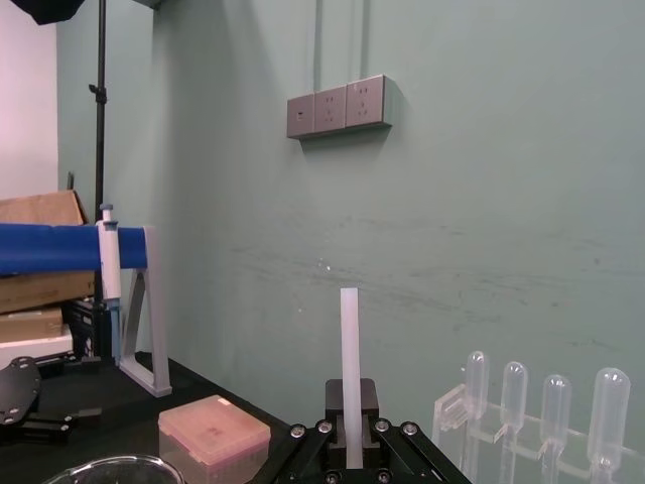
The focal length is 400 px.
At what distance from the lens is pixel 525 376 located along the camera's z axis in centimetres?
22.9

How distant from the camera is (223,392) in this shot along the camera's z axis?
66.3 centimetres

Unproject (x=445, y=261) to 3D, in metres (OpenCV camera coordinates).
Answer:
(0.209, 0.023, 0.695)

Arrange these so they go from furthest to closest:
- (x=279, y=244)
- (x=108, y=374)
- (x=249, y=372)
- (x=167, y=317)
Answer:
(x=167, y=317), (x=249, y=372), (x=279, y=244), (x=108, y=374)

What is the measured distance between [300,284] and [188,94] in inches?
31.07

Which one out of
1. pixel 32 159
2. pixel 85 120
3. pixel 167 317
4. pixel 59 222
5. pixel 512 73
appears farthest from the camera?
pixel 32 159

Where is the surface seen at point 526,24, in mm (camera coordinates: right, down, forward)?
(308, -345, 605)

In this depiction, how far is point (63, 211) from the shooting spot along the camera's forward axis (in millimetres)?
1607

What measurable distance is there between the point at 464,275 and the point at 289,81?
0.631 meters

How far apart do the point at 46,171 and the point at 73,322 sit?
112.3cm

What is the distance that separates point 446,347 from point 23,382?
59.5cm

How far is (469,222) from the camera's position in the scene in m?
0.666

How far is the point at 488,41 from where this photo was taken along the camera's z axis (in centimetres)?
64.4

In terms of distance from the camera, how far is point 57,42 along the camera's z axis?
230.4 cm

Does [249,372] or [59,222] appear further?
[59,222]

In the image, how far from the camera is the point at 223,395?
2.136 ft

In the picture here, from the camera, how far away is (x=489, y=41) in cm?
64.3

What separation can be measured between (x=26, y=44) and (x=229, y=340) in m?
2.227

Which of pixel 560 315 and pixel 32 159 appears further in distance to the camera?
pixel 32 159

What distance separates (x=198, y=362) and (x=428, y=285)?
0.866 meters

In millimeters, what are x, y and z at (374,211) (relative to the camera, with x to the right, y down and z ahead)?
(96, -75, 799)

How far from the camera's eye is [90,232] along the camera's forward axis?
0.601m

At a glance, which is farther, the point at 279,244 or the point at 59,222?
the point at 59,222
